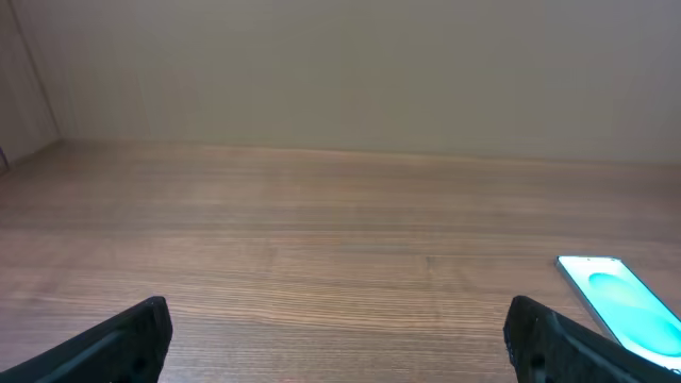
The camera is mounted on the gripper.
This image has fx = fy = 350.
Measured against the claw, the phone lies right.
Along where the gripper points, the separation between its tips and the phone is 162 millimetres.
